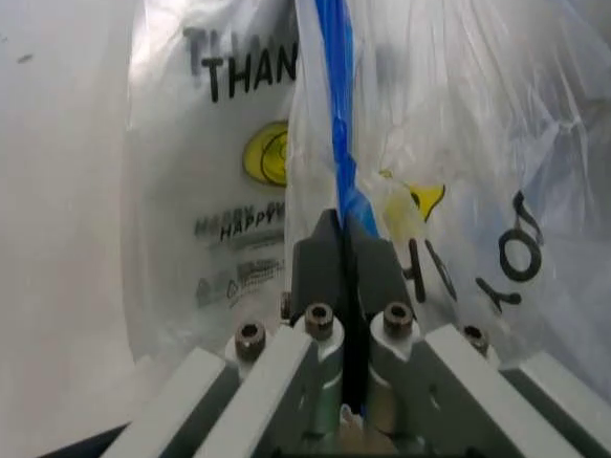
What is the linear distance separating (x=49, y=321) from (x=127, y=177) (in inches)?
7.24

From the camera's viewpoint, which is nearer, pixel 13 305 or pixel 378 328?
pixel 378 328

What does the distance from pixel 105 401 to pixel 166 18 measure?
15.53 inches

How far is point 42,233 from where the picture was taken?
0.347 m

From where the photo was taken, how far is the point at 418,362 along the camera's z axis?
75mm

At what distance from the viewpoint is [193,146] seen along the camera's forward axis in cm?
33.4

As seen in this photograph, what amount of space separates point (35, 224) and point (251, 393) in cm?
37.9

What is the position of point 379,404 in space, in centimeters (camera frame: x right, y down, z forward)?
(1.9, 3.4, 8.8)

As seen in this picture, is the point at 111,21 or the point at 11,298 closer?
the point at 111,21

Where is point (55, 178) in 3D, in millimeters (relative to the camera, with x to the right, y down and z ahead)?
(-244, -37, 333)

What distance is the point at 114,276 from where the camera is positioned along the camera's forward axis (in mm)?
404

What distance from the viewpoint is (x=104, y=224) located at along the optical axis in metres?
0.374

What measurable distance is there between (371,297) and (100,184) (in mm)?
353

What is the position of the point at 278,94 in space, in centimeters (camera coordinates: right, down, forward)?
(-2.9, -11.3, 38.3)

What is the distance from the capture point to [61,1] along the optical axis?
0.284 metres

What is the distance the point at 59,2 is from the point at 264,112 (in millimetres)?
193

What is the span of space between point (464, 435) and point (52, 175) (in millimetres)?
389

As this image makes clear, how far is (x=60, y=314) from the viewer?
39.0 cm

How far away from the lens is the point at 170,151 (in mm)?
321

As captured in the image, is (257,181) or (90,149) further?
(257,181)

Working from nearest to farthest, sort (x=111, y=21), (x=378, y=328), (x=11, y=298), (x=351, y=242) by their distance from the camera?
(x=378, y=328)
(x=351, y=242)
(x=111, y=21)
(x=11, y=298)

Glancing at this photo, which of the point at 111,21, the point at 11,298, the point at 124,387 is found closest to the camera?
the point at 111,21

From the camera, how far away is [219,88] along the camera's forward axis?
1.073 ft
